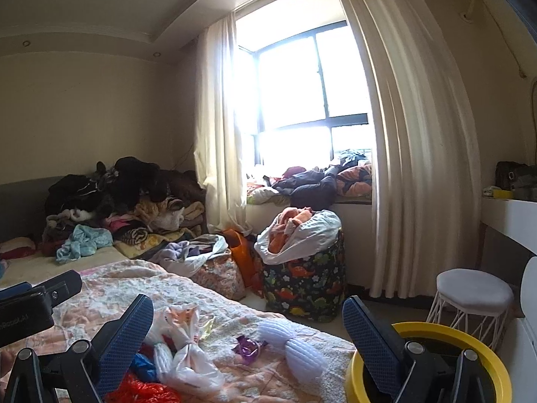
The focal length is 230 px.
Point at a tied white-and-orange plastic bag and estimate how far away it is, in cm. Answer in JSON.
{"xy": [189, 371], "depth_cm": 22.8}
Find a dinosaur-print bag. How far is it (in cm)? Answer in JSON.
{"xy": [307, 286], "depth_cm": 117.0}
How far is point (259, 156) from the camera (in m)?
2.632
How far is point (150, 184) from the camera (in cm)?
163.5
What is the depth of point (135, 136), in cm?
226.5
